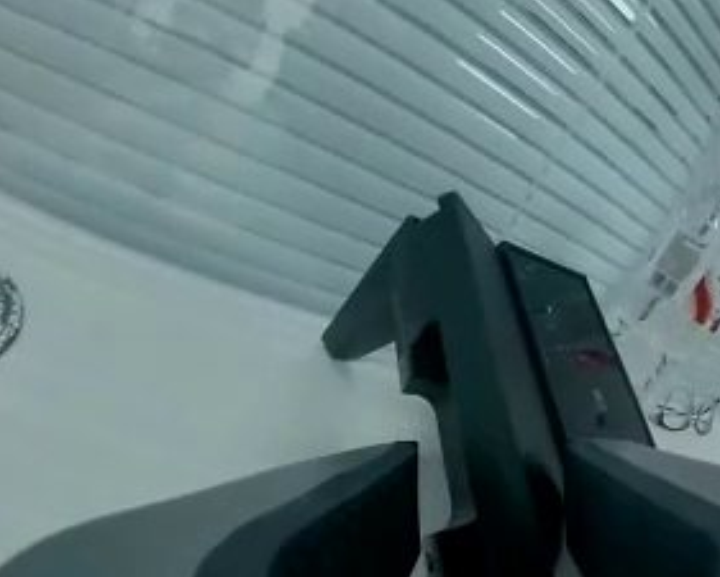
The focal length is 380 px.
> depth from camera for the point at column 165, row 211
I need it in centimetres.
24.0 centimetres from the camera.
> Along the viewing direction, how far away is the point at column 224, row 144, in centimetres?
I'd say 22.3 centimetres.
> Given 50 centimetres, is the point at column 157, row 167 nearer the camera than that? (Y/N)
Y.
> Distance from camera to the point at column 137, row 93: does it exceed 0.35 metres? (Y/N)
N.
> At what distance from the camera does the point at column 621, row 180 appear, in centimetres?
The camera is 25.7 centimetres from the point at column 621, row 180.
